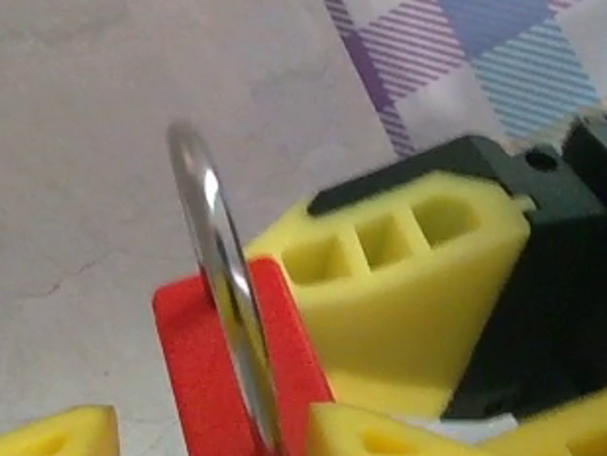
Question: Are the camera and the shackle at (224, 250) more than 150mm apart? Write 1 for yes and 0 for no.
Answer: 0

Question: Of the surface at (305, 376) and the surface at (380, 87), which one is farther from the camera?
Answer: The surface at (380, 87).

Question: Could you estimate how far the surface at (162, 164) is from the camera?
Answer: Around 431mm.

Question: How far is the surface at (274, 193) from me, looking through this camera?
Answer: Around 518mm.

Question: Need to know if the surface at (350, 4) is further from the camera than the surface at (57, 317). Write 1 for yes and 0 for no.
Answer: 1

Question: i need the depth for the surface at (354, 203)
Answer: Around 146mm.

